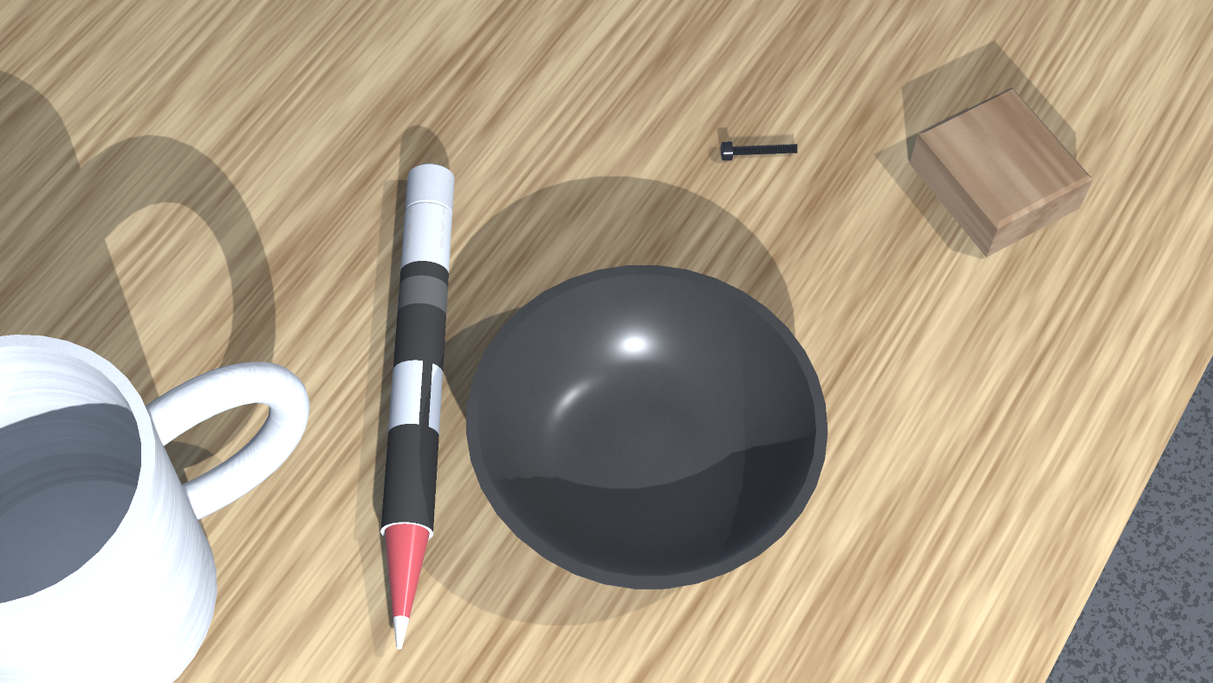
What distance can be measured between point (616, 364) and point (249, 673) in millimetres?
127

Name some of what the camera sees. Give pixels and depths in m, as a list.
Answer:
- bolt (754,150): 0.511 m
- block (1000,171): 0.492 m

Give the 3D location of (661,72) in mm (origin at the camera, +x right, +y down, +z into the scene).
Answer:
(17, -83, 530)

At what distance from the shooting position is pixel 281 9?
0.539 metres

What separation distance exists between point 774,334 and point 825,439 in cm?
3.4

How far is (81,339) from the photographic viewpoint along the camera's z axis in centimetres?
48.0

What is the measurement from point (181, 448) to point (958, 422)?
21.2cm

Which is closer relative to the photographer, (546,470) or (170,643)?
(170,643)

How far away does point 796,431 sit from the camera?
0.448 meters

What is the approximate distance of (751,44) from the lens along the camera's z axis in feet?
1.759

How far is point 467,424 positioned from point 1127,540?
2.632 ft

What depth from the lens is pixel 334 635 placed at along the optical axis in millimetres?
438

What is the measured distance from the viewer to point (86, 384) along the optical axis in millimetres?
402

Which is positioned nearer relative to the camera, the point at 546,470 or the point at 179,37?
the point at 546,470

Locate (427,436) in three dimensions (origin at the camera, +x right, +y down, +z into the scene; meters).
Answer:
(-0.047, 0.025, 0.453)

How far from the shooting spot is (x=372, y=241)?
49.7 cm

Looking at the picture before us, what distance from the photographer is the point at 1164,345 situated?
48.5cm
